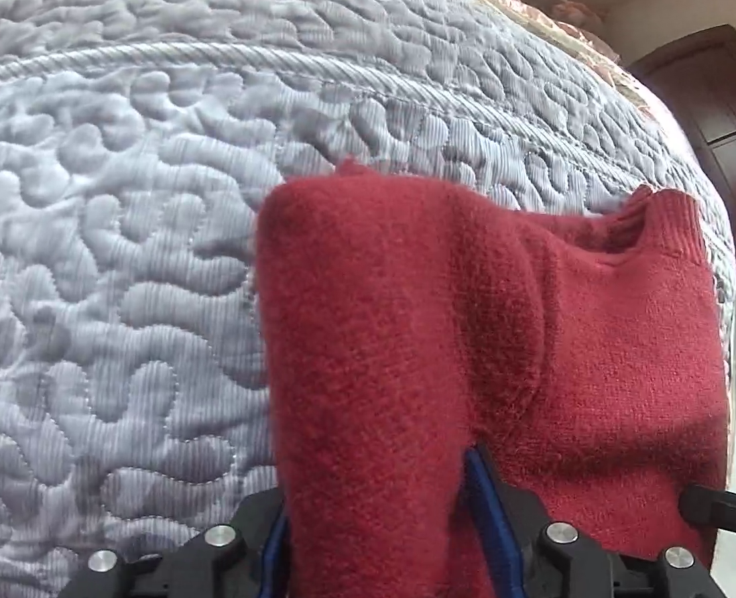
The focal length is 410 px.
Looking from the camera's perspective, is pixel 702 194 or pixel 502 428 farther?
pixel 702 194

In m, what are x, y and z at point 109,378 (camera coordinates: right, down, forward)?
(-0.078, 0.021, 0.103)

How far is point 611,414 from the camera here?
5.03 inches

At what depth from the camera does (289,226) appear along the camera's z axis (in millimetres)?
101

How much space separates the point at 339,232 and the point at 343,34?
5.25 inches

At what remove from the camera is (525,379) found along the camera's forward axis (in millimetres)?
121

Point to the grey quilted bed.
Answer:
[86,228]

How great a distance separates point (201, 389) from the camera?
113 mm

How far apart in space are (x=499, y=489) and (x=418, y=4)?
241mm

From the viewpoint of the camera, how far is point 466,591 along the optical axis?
8.7 centimetres

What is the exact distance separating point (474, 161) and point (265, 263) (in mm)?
128

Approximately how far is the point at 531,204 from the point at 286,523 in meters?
0.179

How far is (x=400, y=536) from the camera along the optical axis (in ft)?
0.271

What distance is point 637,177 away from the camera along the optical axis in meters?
0.229

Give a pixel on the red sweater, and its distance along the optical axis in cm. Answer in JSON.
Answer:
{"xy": [521, 323], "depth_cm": 12.3}

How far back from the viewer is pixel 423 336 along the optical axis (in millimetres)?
106

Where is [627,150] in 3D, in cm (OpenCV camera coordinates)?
(17.6, -10.9, 23.1)

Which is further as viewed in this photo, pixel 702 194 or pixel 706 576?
pixel 702 194
